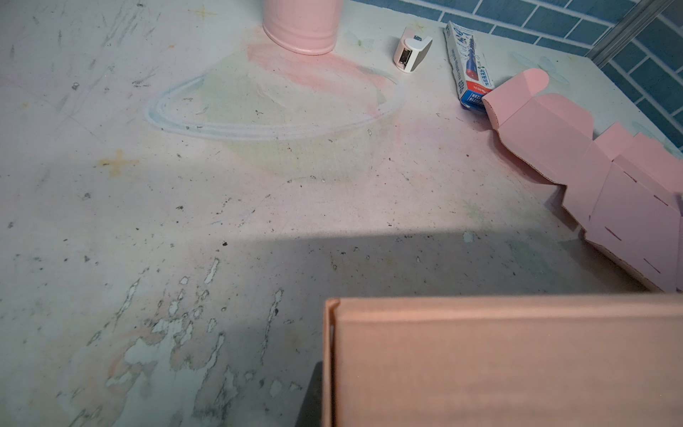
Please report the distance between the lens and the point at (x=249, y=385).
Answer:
Approximately 135 millimetres
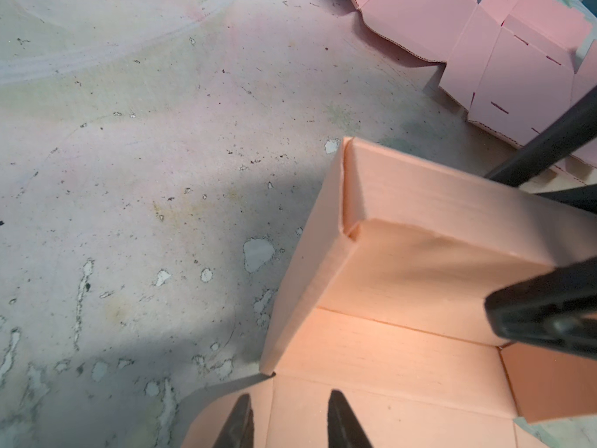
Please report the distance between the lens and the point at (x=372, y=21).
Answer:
Approximately 300 millimetres
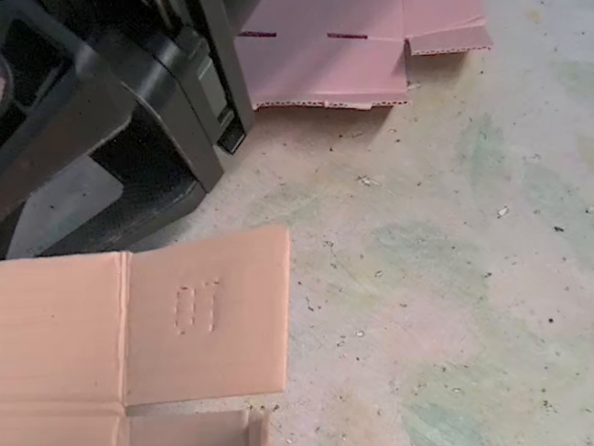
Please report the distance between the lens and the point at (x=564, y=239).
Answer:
Approximately 269 millimetres
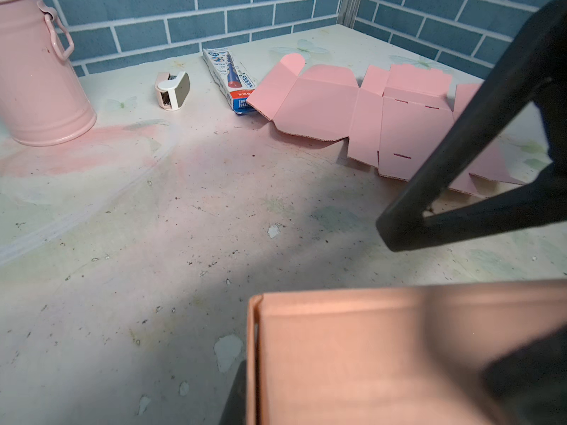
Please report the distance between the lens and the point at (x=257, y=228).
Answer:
Approximately 217 millimetres
